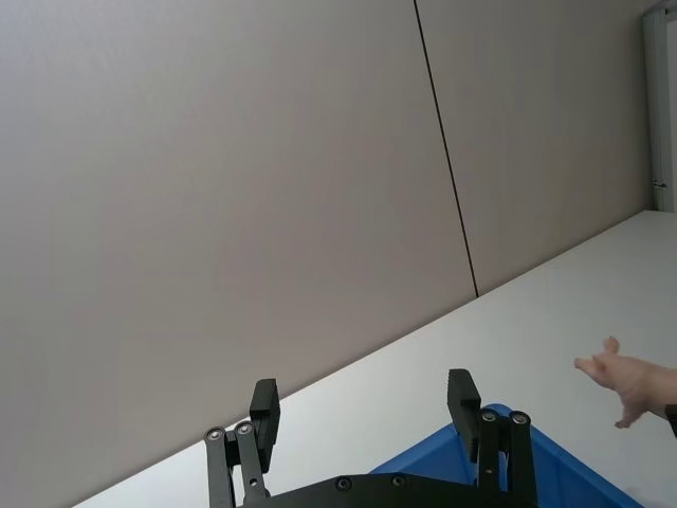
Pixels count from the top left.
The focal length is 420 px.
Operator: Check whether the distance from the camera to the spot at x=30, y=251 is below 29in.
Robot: yes
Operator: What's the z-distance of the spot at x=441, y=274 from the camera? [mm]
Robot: Roughly 645mm from the viewpoint.
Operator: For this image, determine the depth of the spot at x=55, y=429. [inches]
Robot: 18.2in.
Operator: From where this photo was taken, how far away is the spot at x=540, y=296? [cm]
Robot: Looks like 61.6cm.
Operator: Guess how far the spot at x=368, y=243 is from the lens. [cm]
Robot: Close to 58.5cm.
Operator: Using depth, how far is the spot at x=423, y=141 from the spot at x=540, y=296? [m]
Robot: Looks like 0.287m.
